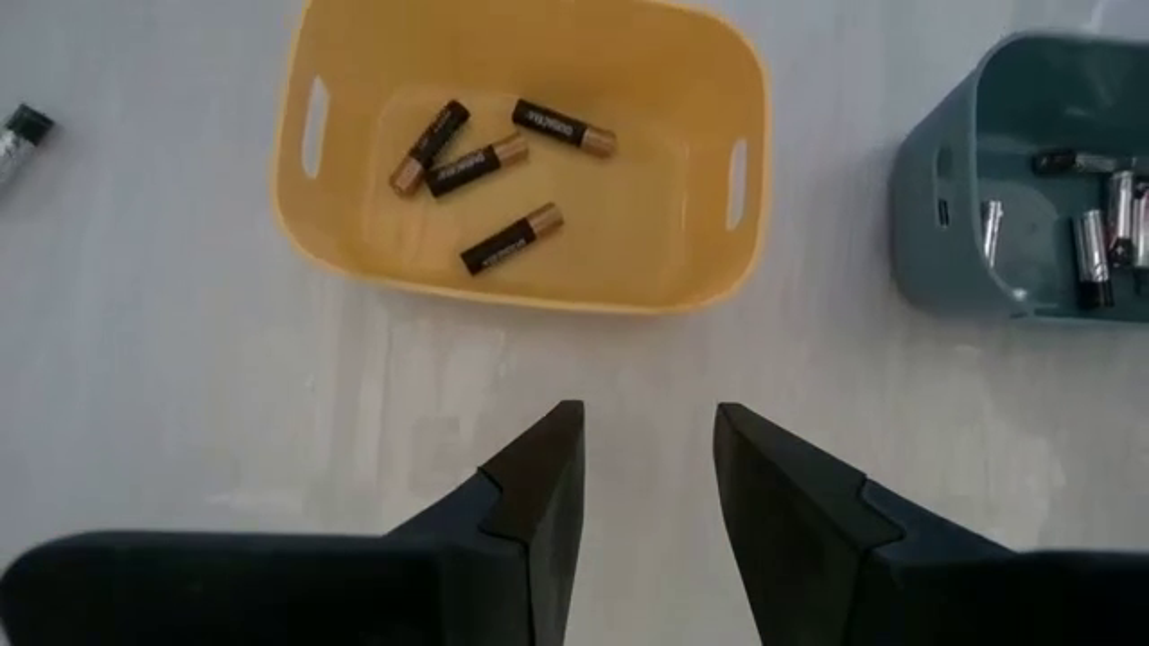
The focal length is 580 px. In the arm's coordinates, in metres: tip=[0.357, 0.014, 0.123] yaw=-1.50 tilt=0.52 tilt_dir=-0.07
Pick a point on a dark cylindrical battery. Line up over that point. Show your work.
Dark cylindrical battery: at (541, 221)
Where the gripper would land: (580, 429)
Gap right in the image ≈ -0.016 m
Gap up in the image ≈ 0.080 m
Image right, in the arm's axes = (cos(yaw), sin(yaw)) = (cos(-1.50), sin(-1.50)) = (0.071, -0.997)
Image up, in the arm's axes = (-sin(yaw), cos(yaw)) = (0.997, 0.071)
Move = gap right × image right + gap up × image up = -0.016 × (0.071, -0.997) + 0.080 × (0.997, 0.071) = (0.079, 0.022) m
Goal = tip + move = (0.357, 0.014) + (0.079, 0.022) = (0.436, 0.036) m
Length of the move = √(0.079² + 0.022²) = 0.082 m
Lined up before moving (within 0.02 m)? 0.082 ≥ 0.02, so no
